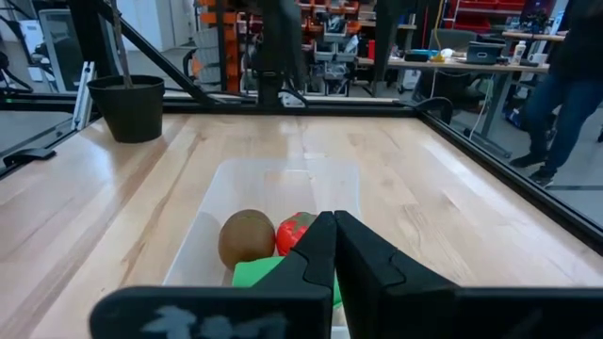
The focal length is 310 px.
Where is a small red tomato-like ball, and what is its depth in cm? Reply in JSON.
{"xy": [292, 230], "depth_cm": 27.3}
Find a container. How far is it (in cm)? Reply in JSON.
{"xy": [277, 186], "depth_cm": 43.1}
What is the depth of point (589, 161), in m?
2.667
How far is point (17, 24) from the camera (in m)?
3.324
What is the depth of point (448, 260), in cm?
32.2
